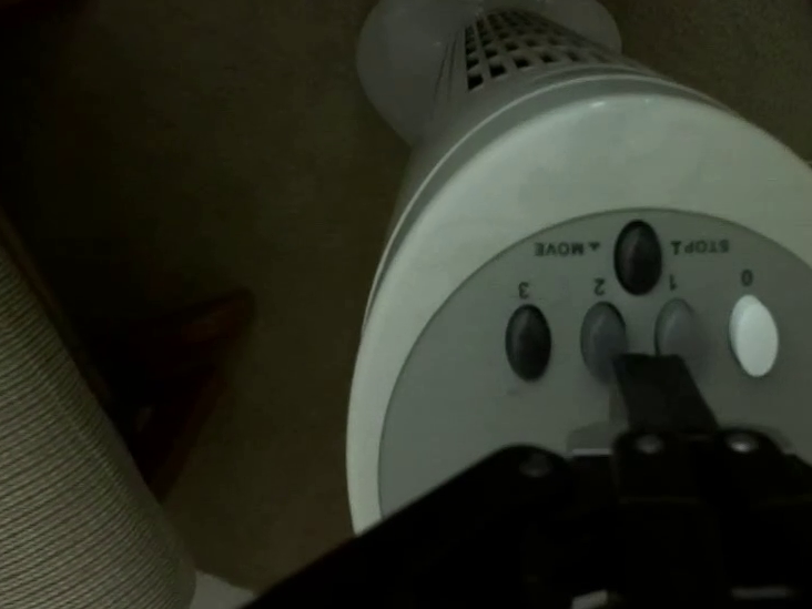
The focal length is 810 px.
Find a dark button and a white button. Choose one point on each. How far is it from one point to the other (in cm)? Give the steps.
Dark button: at (528, 331), depth ≈ 19.3 cm
White button: at (750, 323), depth ≈ 19.1 cm
Gap in the image plane ≈ 5.2 cm
Depth gap = 19.3 − 19.1 = 0.2 cm
Distance = √(gap in the image plane² + depth gap²) = √(5.2² + 0.2²) = 5.2 cm
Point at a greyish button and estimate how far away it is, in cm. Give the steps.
Position in the image: (602, 325)
Edges: (604, 303), (604, 381)
Span in pixels = 381 − 303 = 78 px
Physical span ≈ 1.9 cm
Distance = focal length × physical span / span in pixels = 810 × 1.9 / 78 = 19.7 cm
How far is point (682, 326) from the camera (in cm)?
19.1
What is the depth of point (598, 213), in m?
0.19
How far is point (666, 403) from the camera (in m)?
0.14
